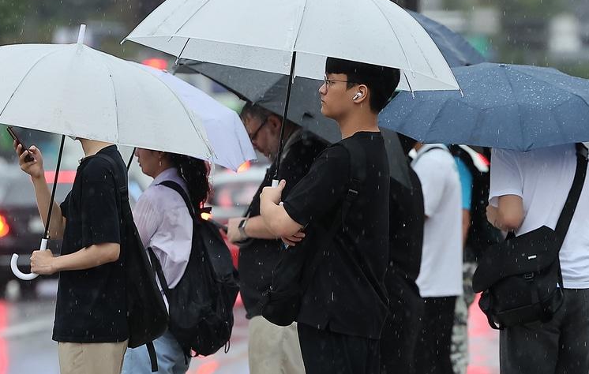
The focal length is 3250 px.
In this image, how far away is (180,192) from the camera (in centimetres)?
1333

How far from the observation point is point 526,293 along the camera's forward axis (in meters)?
12.8

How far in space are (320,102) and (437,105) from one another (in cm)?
98

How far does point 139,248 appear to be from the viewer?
41.1 ft

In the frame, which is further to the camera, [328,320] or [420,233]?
[420,233]

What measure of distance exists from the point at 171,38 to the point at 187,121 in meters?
0.57

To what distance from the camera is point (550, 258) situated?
12872mm

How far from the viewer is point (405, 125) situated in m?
13.4

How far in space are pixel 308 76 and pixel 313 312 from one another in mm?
2599

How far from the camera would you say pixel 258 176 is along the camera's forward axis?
40443 mm

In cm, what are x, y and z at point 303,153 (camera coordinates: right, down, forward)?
(4, -14, 1363)

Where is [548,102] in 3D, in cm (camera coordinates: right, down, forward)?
(101, -33, 1293)

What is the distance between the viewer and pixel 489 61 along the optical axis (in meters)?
15.4

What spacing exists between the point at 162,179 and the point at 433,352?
399cm

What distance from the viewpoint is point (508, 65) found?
47.1 ft

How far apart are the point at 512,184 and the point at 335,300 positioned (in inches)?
69.3

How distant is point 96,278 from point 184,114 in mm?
735

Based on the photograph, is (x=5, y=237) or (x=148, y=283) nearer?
(x=148, y=283)

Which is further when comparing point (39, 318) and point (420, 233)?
point (39, 318)

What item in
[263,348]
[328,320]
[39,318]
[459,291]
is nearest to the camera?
[328,320]

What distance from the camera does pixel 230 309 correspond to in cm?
1338

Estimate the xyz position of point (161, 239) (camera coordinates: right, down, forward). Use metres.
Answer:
(-0.54, 0.21, 13.20)

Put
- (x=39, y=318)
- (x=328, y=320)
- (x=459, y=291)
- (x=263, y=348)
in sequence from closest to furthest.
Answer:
(x=328, y=320) → (x=263, y=348) → (x=459, y=291) → (x=39, y=318)
